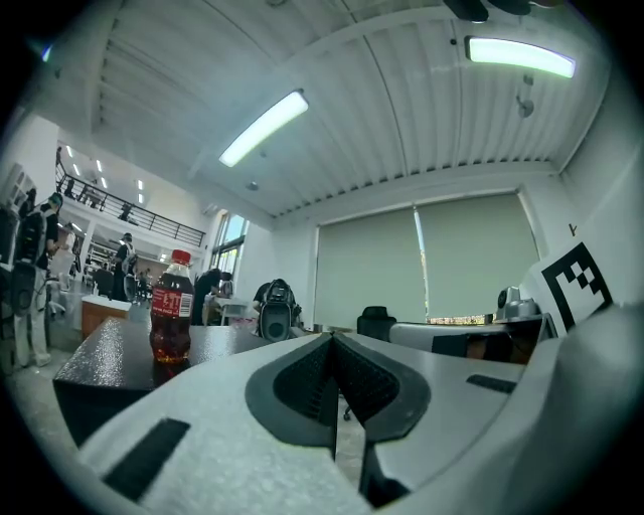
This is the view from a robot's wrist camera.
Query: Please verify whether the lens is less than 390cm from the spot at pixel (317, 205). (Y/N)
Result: Y
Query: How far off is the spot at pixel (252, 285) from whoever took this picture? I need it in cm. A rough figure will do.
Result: 313cm, roughly.
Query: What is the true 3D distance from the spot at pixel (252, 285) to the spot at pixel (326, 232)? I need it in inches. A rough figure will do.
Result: Just about 78in.
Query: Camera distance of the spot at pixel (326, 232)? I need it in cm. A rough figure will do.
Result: Roughly 272cm from the viewpoint.
